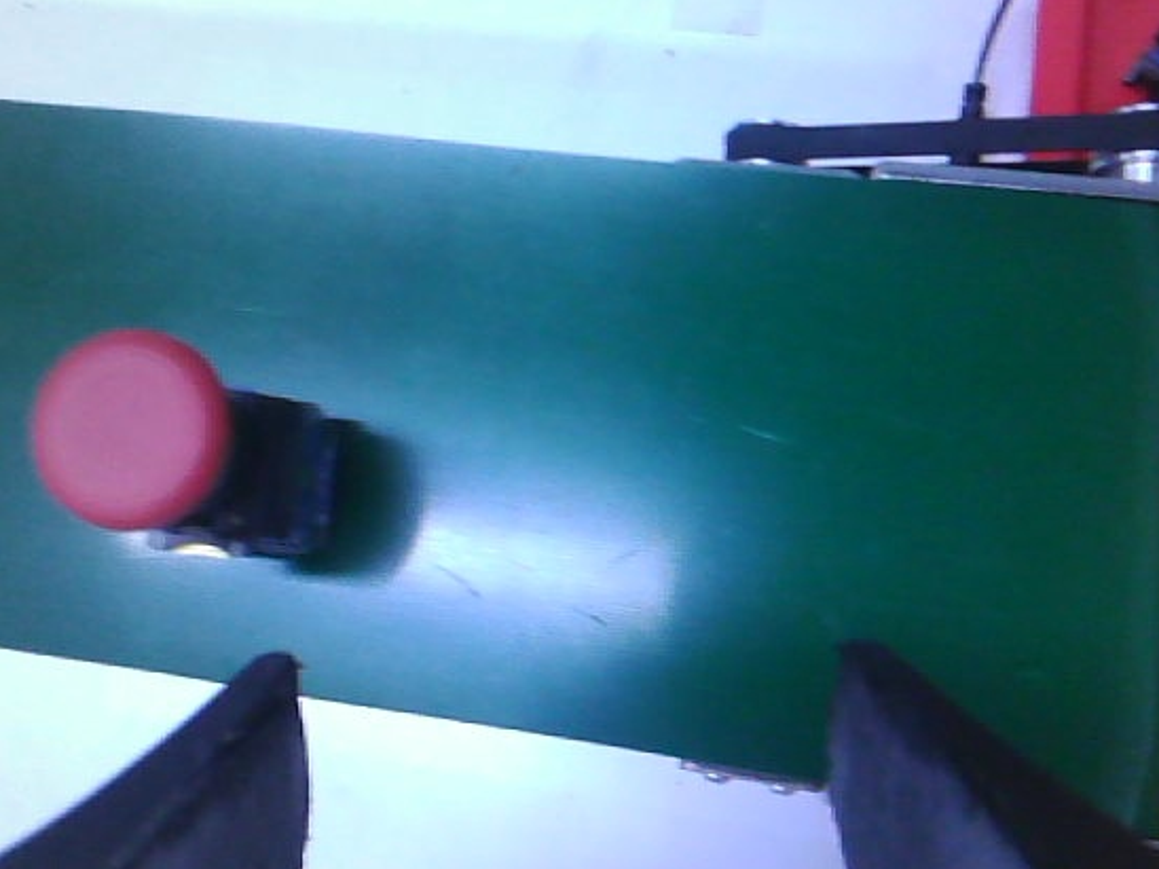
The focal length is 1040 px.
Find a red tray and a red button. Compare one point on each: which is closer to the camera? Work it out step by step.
Red tray: pixel (1102, 9), depth ≈ 33.8 cm
Red button: pixel (134, 411), depth ≈ 20.2 cm
Depths: 20.2 < 33.8
Closer: red button
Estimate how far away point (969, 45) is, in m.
0.343
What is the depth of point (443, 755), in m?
0.321
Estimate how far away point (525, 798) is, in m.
0.316
